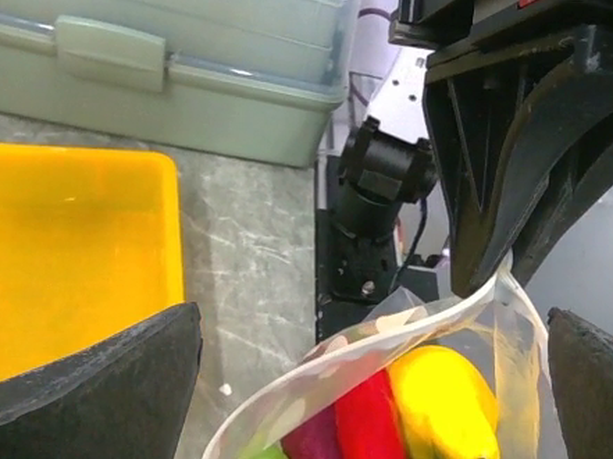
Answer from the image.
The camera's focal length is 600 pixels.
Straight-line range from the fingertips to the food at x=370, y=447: 16.0 centimeters.
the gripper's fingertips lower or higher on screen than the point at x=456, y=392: Higher.
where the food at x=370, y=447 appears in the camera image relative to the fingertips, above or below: Below.
